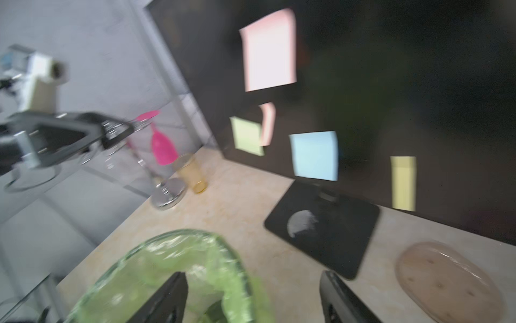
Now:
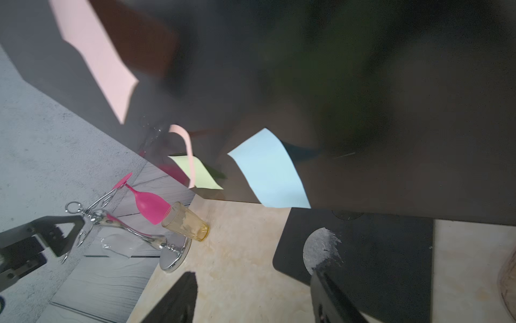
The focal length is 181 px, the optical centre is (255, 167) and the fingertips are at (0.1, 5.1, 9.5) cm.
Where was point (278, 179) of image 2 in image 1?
[319, 159]
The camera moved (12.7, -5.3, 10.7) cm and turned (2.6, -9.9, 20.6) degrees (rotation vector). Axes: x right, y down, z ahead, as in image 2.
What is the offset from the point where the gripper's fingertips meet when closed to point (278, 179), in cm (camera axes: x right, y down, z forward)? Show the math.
Same point in image 1: (319, 159)
Lens distortion: small
Corrected for the turn = (319, 159) rotated by (-2.6, 9.9, -20.6) degrees = (350, 137)
Disparity in x = 350 - 278 = 72 px
Pixels from centre = 350 - 255 = 95 px
Depth = (focal length * move right - pixels from centre * move ahead) / disparity = (181 * 12.7 - 95 * 10.7) / 72 = (2298.7 - 1016.5) / 72 = 1282.2 / 72 = 17.8 cm
Right of the camera ≈ 2.3 cm
Down from the camera ≈ 1.0 cm
From the fingertips = (right, down, depth) - fingertips = (2.3, 1.0, 17.8) - (0.1, 5.1, 9.5) = (2.2, -4.1, 8.3) cm
Would the fingertips close on that exact spot? no
